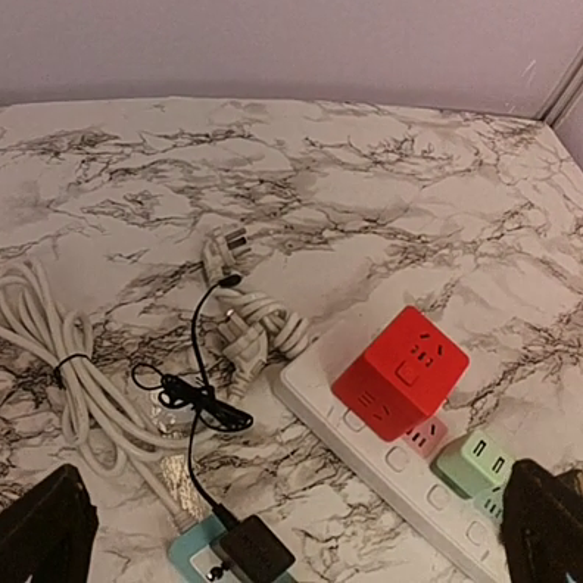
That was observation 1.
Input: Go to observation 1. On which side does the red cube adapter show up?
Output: right
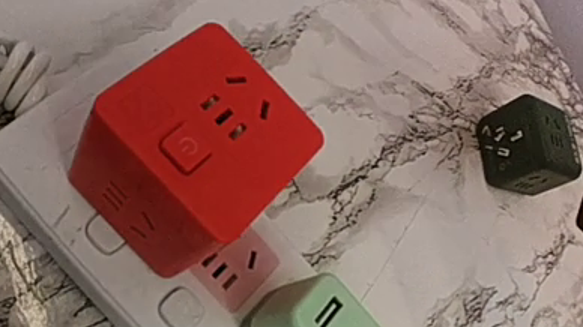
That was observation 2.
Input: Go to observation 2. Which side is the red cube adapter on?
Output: left
